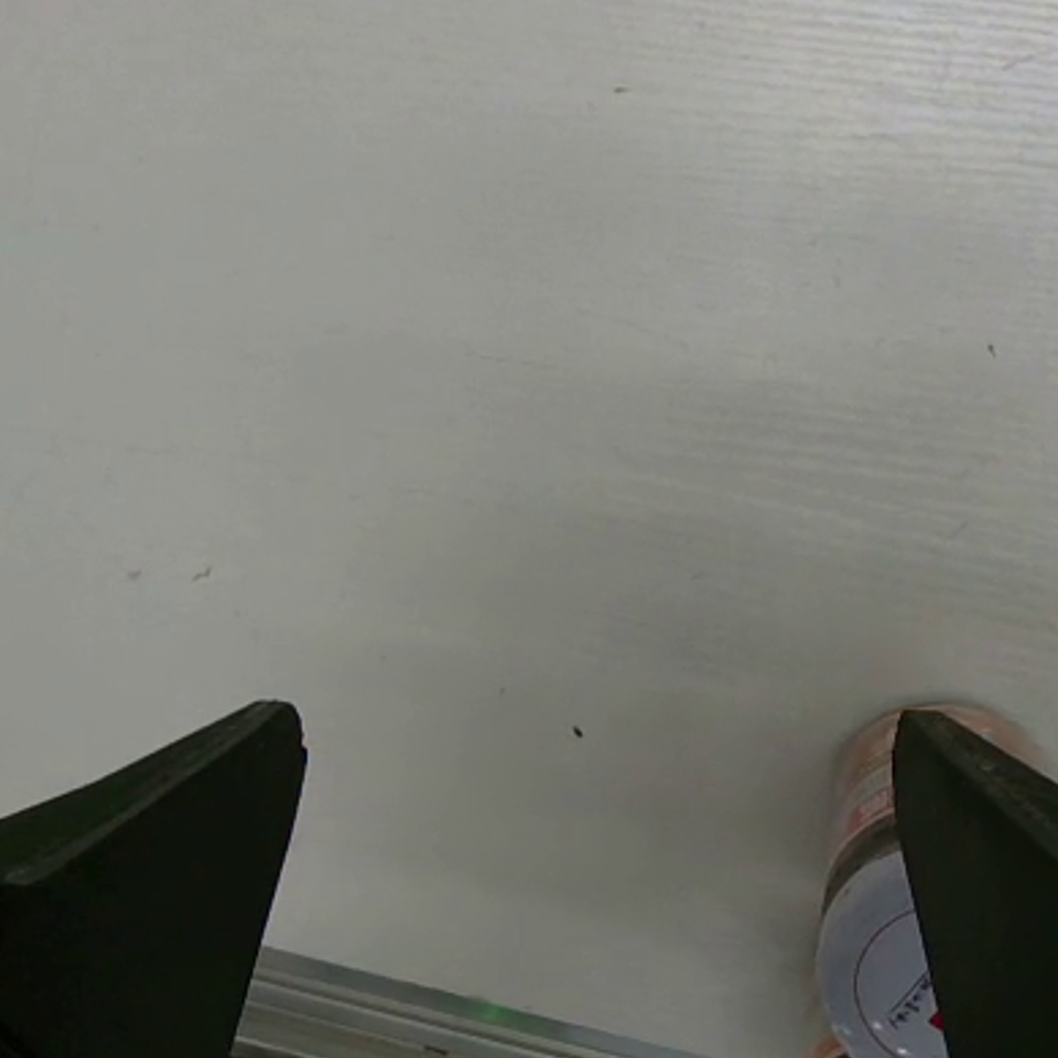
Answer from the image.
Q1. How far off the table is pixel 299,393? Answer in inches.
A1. Roughly 0.0 in.

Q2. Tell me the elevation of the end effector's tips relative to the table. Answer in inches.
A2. Roughly 6.5 in.

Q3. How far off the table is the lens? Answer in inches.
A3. Roughly 11.7 in.

